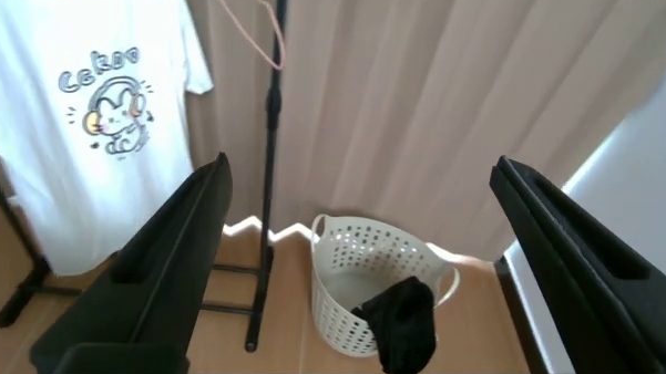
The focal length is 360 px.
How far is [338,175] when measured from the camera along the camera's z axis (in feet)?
4.212

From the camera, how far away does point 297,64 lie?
977mm

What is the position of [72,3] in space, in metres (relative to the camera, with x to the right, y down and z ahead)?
(-0.449, -0.316, 0.620)

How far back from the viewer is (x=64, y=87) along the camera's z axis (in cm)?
67.1

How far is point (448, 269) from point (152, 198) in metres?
0.891

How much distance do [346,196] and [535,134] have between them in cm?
66.4

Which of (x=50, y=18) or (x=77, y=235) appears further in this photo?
(x=77, y=235)

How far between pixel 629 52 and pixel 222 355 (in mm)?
1450

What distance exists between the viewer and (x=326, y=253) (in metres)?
1.256

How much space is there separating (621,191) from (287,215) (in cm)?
112.1

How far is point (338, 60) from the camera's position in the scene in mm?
978

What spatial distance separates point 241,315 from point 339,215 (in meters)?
0.520

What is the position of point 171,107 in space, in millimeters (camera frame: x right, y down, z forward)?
(-410, -201, 917)

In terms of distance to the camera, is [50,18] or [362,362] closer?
[50,18]

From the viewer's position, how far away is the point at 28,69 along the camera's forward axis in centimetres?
59.8

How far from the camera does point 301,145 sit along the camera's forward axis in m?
1.195

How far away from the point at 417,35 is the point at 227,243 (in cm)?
104.8

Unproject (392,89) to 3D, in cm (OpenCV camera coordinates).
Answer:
(17.2, -28.0, 102.7)

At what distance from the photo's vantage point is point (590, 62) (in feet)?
3.054

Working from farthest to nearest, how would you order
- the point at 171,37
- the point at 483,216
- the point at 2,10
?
the point at 483,216
the point at 171,37
the point at 2,10

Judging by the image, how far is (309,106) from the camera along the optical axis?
108.8 centimetres

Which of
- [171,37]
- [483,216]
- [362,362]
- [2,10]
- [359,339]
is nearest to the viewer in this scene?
[2,10]

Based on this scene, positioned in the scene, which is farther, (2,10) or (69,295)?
(69,295)
